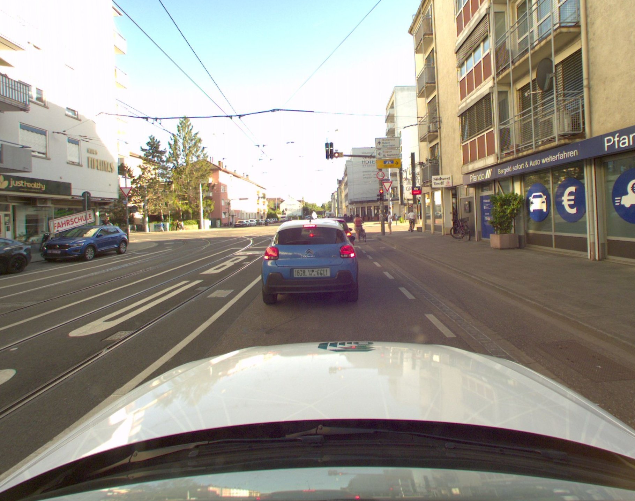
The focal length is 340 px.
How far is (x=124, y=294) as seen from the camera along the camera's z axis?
7.64 metres

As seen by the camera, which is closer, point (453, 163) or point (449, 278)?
point (449, 278)

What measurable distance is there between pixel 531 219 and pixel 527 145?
289 cm

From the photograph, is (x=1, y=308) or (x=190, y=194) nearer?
(x=1, y=308)

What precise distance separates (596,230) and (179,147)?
60770 millimetres

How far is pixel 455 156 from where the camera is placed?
16.0 meters

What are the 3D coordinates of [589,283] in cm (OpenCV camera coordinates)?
(485, 57, 577)

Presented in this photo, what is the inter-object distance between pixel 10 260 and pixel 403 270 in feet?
44.4

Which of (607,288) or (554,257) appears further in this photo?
(554,257)

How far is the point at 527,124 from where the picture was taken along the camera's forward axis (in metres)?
9.14

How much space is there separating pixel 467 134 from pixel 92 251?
1748cm

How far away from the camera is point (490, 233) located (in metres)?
13.4

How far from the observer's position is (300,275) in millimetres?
5732

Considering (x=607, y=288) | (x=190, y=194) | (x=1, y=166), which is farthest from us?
(x=190, y=194)

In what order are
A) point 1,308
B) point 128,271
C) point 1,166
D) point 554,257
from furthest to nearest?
1. point 1,166
2. point 128,271
3. point 554,257
4. point 1,308

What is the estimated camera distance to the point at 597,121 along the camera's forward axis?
734 centimetres

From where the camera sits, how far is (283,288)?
18.8 ft

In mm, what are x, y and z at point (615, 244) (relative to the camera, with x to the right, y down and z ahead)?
(6909, -133, 7359)

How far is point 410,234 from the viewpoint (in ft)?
70.5

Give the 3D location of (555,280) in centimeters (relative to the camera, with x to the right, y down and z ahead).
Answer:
(456, 55, 623)

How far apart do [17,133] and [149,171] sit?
46.6 metres

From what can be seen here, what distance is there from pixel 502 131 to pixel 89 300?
12.2 m

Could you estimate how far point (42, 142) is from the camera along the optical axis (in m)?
18.6
